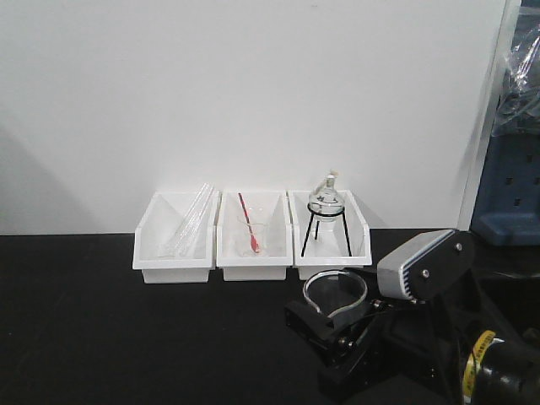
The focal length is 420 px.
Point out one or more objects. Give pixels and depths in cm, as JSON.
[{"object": "blue equipment rack", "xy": [510, 216], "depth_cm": 102.8}, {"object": "clear glass tubes", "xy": [186, 245], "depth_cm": 96.6}, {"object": "small beaker in bin", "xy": [261, 232], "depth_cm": 99.3}, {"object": "clear plastic bag", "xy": [518, 107], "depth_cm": 85.9}, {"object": "red stirring spatula", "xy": [256, 247], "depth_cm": 96.0}, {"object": "round glass flask", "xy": [326, 203], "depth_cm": 91.5}]
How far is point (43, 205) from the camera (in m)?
1.013
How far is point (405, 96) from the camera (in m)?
0.939
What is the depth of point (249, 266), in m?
0.838
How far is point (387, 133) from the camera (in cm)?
96.6
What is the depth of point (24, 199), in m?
1.001
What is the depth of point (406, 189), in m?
1.028
